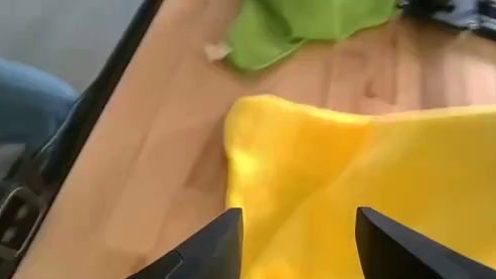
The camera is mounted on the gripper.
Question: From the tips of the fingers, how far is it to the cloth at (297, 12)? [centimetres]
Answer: ~35.6 cm

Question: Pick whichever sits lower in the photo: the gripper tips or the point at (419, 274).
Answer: the point at (419, 274)

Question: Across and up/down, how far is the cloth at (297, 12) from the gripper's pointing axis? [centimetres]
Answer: right: 2.1 cm, up: 9.1 cm

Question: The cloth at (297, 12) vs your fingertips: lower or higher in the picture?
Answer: higher

